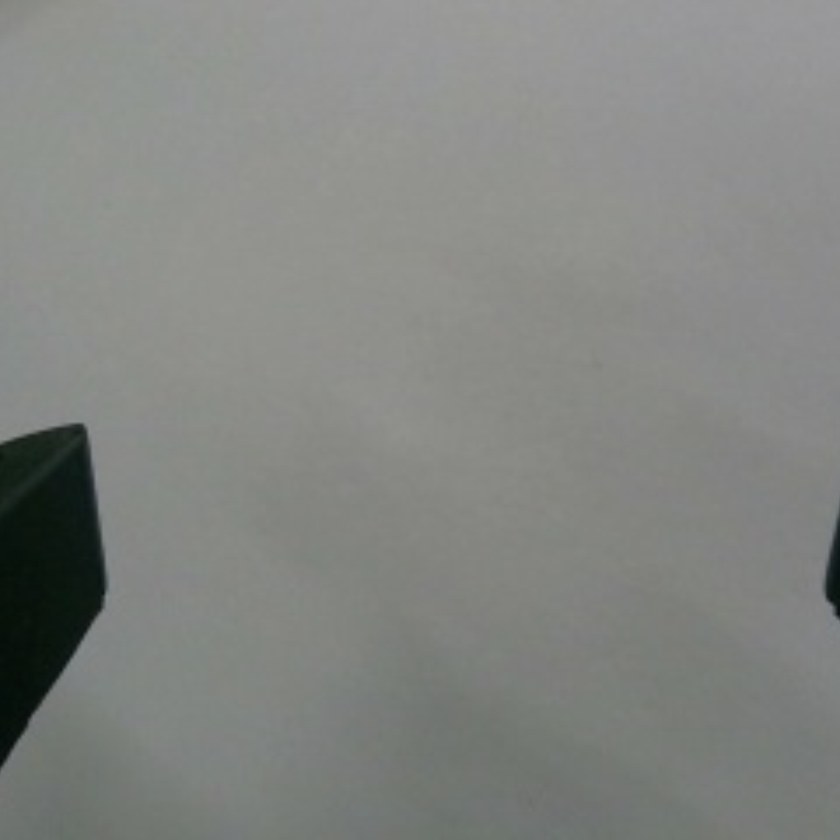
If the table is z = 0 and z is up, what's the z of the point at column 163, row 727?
0.0 cm

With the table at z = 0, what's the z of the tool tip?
8.5 cm

